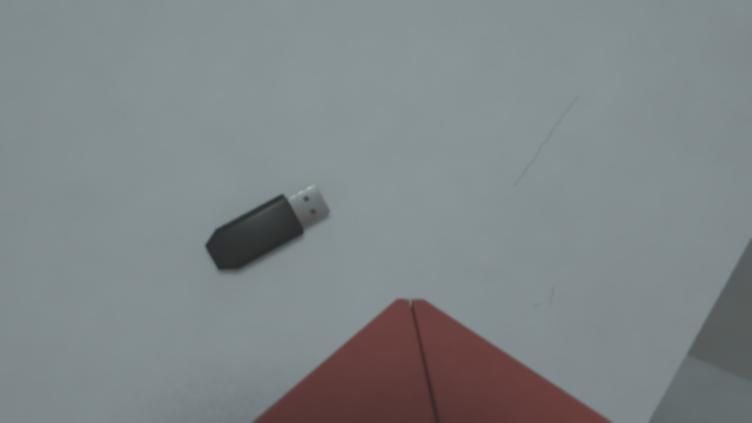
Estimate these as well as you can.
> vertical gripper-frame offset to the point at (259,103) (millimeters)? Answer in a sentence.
Seen from the wrist camera, the point at (259,103) sits off the gripper axis vertically, at 43mm up.
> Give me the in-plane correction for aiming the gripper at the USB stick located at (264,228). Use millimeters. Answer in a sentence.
In the wrist camera view, aligning the jaws with the USB stick located at (264,228) takes a move of 49mm left and 1mm up.
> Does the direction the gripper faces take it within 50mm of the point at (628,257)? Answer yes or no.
no
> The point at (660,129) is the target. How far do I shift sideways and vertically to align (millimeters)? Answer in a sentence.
The alignment correction needed for the point at (660,129) in the tool frame is 112mm right and 30mm up.
